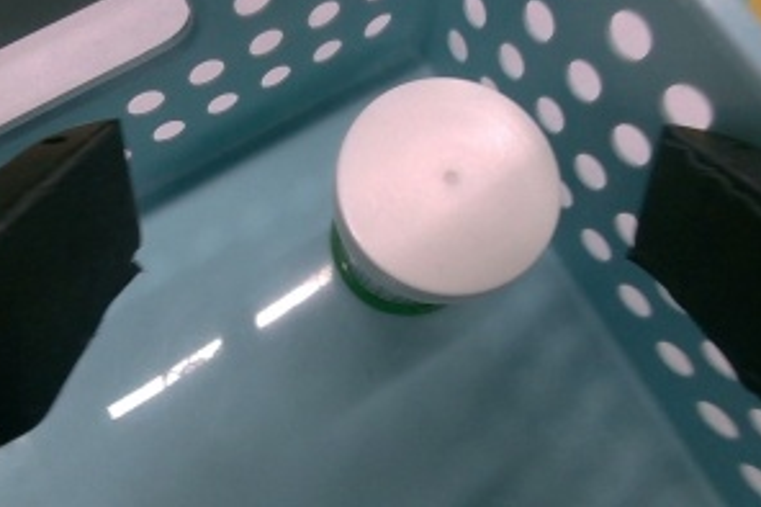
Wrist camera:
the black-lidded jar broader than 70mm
I can't tell, because I don't see any black-lidded jar.

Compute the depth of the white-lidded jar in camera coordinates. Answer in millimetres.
98mm.

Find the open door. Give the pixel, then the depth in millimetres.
This image doesn't seem to have an open door in it.

